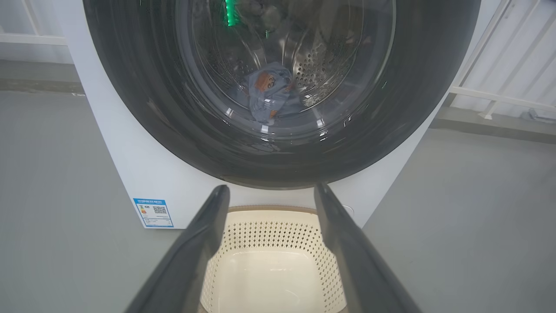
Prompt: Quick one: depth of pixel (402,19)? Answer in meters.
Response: Roughly 0.256 meters.

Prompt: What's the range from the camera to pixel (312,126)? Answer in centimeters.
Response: Roughly 37.6 centimeters.

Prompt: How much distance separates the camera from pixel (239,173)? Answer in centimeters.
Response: Roughly 35.9 centimeters.

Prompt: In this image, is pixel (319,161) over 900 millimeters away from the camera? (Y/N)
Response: N.

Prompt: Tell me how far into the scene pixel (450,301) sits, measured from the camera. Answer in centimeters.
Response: Roughly 44.7 centimeters.

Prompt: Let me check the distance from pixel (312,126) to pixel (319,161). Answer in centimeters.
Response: Roughly 6.5 centimeters.

